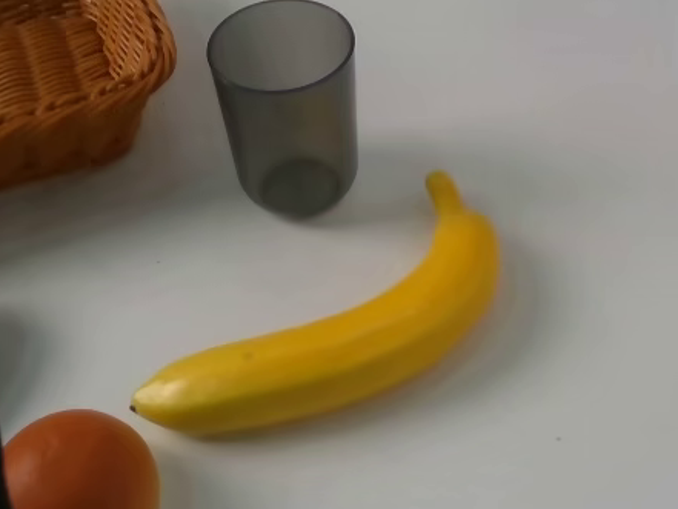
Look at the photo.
In my own camera frame, to point at the orange-pink round fruit I have to go down.
Straight-line range from the fingertips to the grey translucent cup: 31 centimeters.
Lining my fingers up with the orange-pink round fruit takes a sideways move of 10 centimeters to the left.
The straight-line distance between the gripper tips and the basket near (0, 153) is 39 centimeters.
Depth-wise, along the approach, the banana lies in front of the fingers by 24 centimeters.
Only counting the approach direction, the orange-pink round fruit is forward of the fingertip plane by 18 centimeters.
